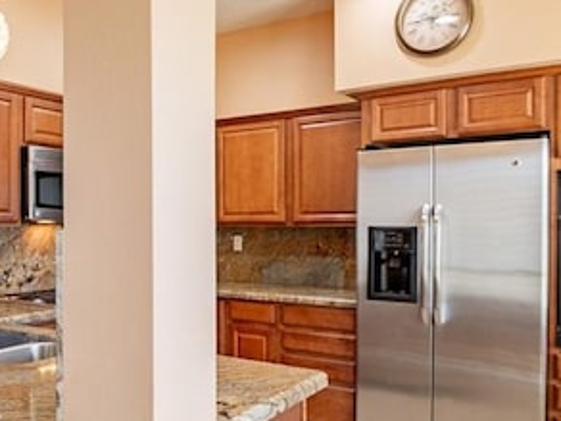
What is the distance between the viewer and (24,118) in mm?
3169

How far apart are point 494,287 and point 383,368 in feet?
2.43

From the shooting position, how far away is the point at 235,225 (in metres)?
4.48

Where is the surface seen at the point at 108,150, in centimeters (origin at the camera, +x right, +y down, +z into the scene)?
(-30, -10, 99)

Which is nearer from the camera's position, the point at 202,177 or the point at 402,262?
the point at 202,177

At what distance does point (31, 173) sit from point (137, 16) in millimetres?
2499

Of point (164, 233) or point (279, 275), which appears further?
point (279, 275)

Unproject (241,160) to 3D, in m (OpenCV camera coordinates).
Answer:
(-0.31, -0.36, 4.22)

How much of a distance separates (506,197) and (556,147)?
1.13 ft

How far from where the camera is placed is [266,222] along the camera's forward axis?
4.10 m

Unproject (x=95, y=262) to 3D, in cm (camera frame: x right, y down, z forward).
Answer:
(-34, 9, 100)

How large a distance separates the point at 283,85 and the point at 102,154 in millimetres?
3279

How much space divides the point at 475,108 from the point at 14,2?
102 inches

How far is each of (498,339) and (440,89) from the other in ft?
4.40

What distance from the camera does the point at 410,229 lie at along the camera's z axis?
329 centimetres

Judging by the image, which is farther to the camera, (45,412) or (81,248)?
(45,412)

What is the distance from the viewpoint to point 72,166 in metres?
1.03

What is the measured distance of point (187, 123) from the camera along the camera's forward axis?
1030 millimetres

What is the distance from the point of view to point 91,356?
1005mm

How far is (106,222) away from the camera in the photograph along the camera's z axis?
0.99 meters

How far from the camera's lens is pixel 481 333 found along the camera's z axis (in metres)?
3.13

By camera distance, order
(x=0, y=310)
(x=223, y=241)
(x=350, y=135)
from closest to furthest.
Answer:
1. (x=0, y=310)
2. (x=350, y=135)
3. (x=223, y=241)

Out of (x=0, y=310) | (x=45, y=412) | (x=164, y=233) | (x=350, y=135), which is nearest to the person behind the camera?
(x=164, y=233)
